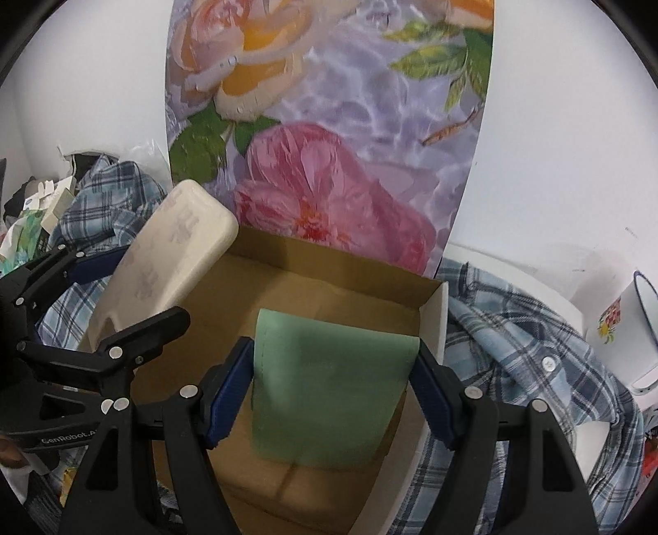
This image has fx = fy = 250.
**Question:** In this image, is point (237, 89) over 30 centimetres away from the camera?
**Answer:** No

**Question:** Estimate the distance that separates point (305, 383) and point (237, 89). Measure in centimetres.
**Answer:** 20.9

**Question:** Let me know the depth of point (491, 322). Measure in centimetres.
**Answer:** 15.2

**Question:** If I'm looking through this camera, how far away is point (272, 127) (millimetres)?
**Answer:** 163

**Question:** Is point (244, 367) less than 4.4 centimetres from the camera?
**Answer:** No

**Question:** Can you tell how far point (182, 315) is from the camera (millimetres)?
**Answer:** 113

